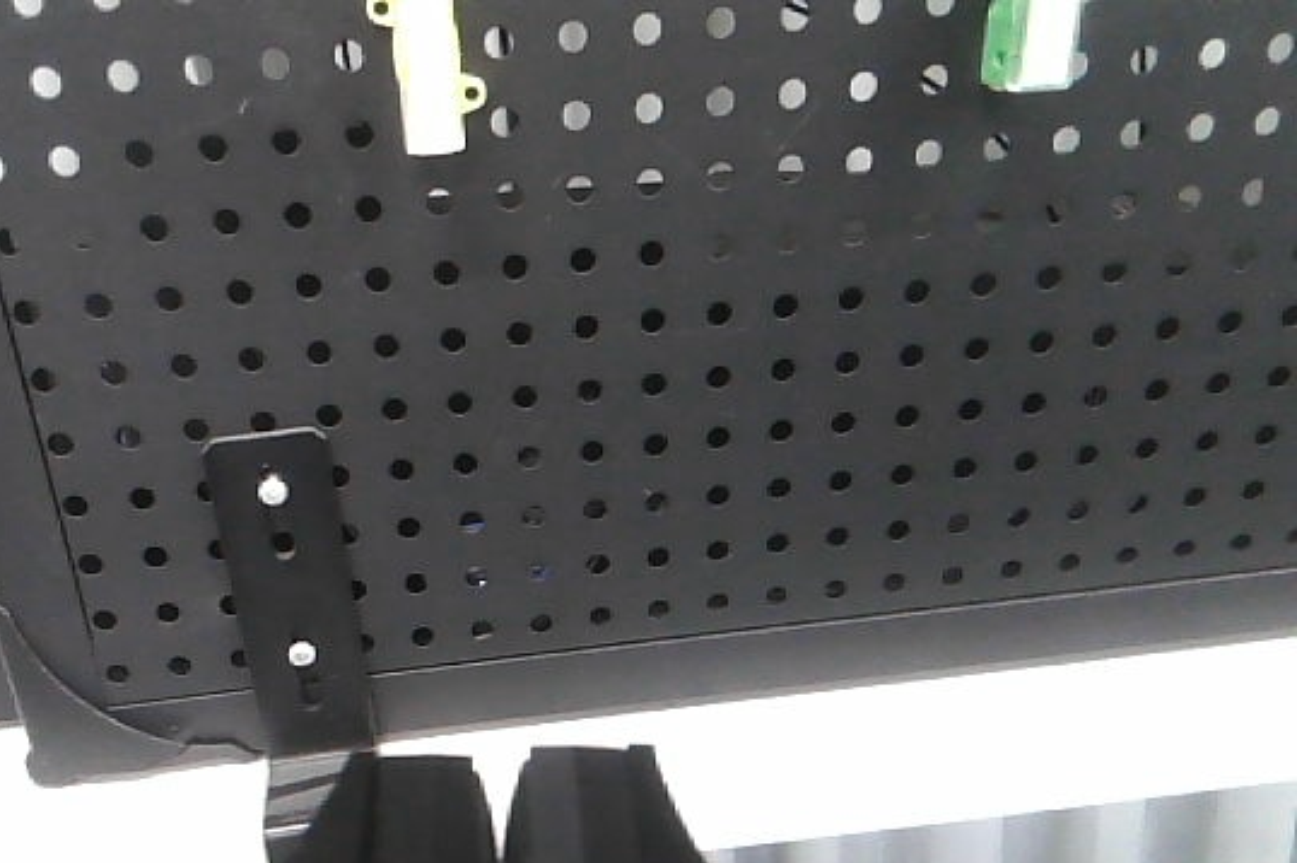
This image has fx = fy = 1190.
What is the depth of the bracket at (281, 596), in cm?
30.8
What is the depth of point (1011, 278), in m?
0.290
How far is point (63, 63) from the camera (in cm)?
25.3
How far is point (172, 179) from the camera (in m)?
0.265
